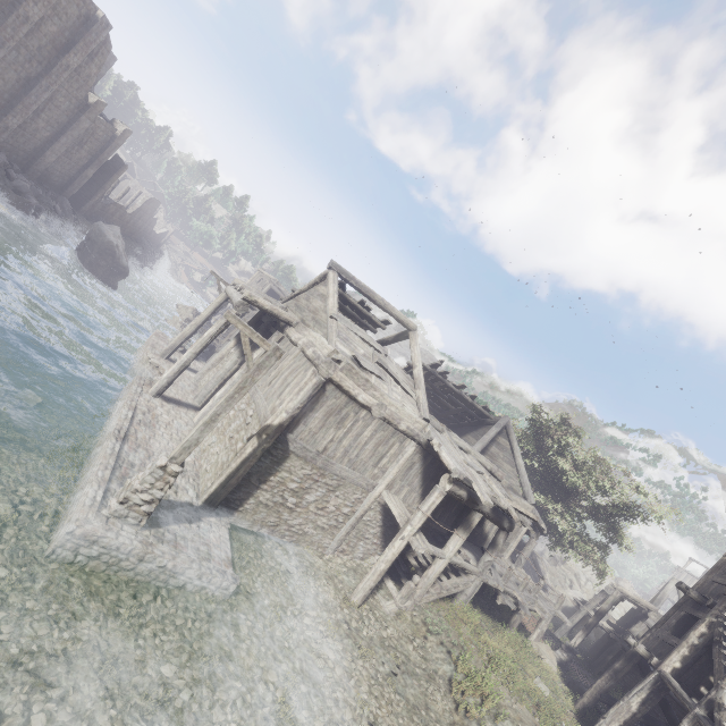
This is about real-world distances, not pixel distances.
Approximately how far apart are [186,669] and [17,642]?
2727 millimetres

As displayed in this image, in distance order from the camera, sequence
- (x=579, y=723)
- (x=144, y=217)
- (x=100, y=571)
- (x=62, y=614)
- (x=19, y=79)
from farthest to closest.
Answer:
(x=144, y=217) > (x=19, y=79) > (x=579, y=723) > (x=100, y=571) > (x=62, y=614)

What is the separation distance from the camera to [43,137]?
28.4 metres

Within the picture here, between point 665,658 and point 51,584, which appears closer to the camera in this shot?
point 51,584

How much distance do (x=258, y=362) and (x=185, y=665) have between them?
234 inches

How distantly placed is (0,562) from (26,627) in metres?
1.31

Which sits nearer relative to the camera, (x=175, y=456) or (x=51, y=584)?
(x=51, y=584)

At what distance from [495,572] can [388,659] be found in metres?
6.74

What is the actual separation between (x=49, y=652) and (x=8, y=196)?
31.9m

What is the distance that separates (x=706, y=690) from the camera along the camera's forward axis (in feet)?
36.7

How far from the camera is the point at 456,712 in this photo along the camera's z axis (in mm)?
9742

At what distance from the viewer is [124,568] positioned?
7.65 meters

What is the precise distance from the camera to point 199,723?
6074 millimetres

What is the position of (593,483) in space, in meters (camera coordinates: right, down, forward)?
(14.90, 7.80, 23.44)

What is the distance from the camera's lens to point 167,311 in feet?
122

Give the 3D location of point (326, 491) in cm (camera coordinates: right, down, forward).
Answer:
(-127, 444, 1252)

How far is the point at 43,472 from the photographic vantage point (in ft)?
28.3

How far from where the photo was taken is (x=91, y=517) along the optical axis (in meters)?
7.35

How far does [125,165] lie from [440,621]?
1921 inches

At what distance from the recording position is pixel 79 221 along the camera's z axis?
37.1 meters

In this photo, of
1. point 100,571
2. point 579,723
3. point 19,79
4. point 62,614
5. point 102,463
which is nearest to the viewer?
point 62,614

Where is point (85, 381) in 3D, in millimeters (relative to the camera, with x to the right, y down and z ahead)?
(-10321, 696, 13508)

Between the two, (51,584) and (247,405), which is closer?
(51,584)
